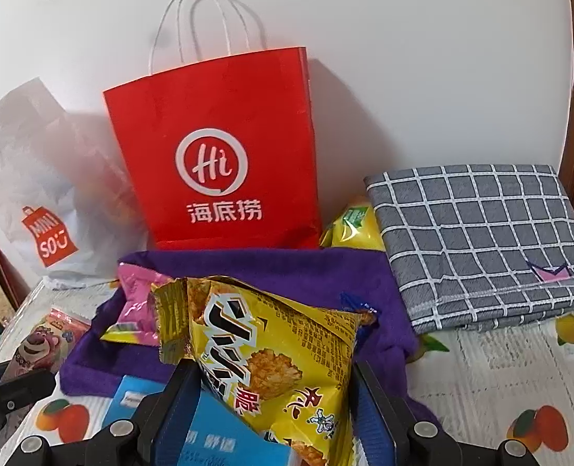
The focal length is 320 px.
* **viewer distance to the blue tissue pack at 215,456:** 0.167 m
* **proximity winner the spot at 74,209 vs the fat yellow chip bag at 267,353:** The fat yellow chip bag at 267,353
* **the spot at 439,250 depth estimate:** 0.353 m
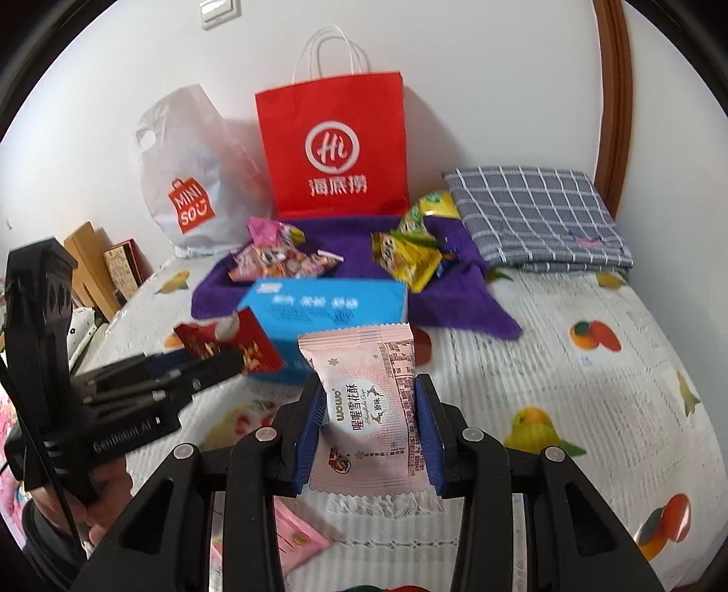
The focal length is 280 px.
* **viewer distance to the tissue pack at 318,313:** 0.224 m
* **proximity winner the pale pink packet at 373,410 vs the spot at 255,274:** The pale pink packet at 373,410
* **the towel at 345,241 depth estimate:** 0.441 m
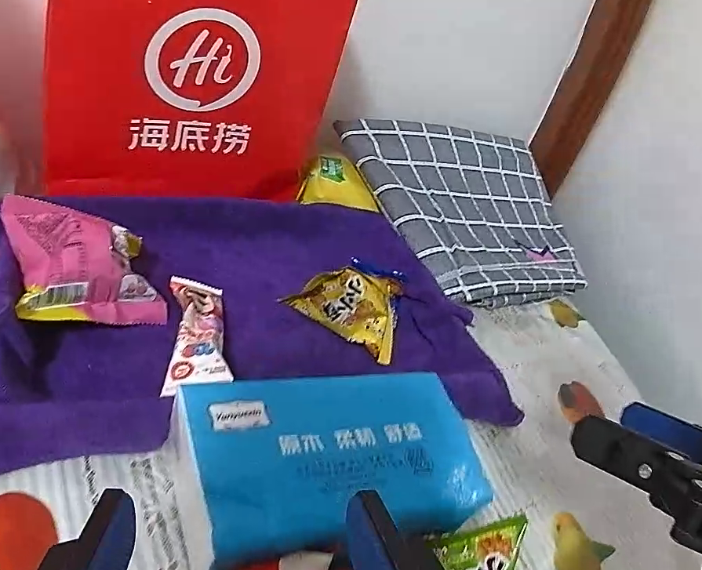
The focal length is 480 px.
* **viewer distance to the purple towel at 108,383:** 0.250 m
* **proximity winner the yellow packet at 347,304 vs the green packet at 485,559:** The green packet
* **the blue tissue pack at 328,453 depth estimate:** 0.206 m
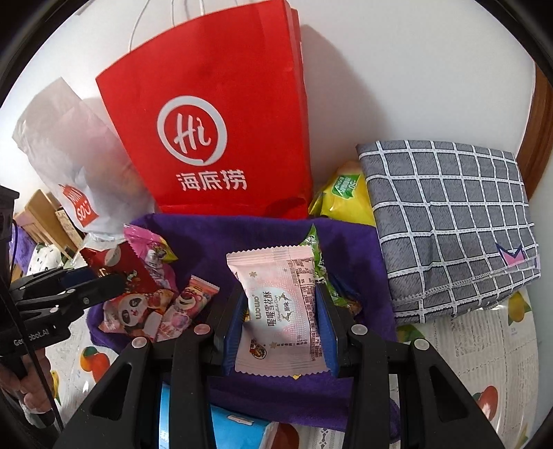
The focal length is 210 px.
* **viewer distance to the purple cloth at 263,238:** 0.266 m
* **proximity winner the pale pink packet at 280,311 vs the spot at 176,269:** The pale pink packet at 280,311
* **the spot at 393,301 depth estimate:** 0.179 m
